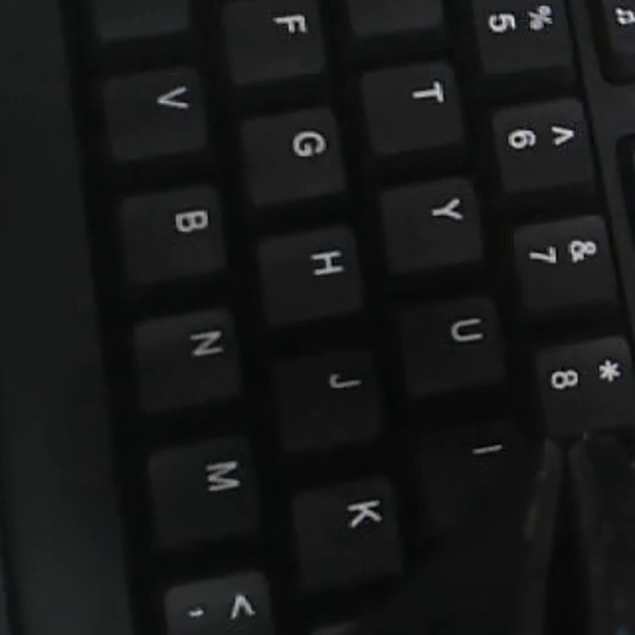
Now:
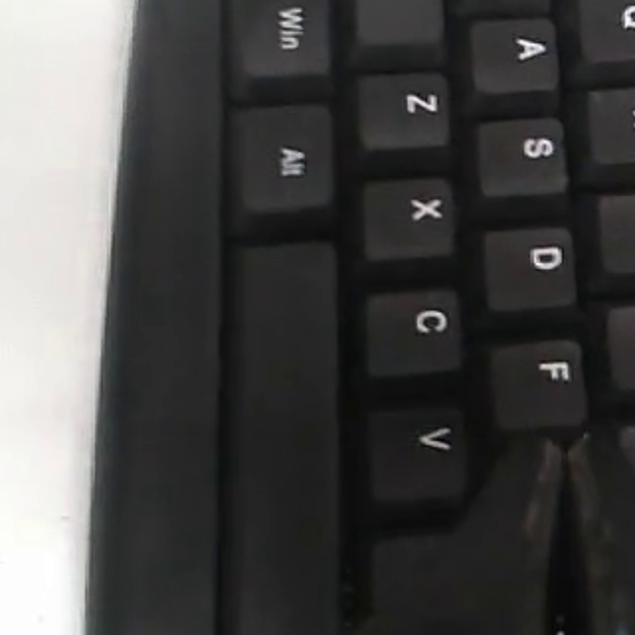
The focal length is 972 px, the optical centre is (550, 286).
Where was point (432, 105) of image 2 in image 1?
out of view
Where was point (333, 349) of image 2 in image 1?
[56, 17]
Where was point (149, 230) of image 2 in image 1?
out of view
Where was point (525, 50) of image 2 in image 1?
out of view
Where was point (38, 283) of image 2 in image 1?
out of view
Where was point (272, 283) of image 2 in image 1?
out of view
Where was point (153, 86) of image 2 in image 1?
out of view
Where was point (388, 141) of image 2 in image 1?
out of view
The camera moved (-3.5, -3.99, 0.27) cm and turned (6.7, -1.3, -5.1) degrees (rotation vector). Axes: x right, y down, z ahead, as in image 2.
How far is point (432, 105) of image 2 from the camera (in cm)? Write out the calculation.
In image 1: out of view, so can't triangulate
Estimated depth ≈ 16.6 cm
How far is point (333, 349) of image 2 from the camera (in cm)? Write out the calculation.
In image 1: (56, 17)
Lens distortion: too large to triangulate
Estimated depth ≈ 15.5 cm
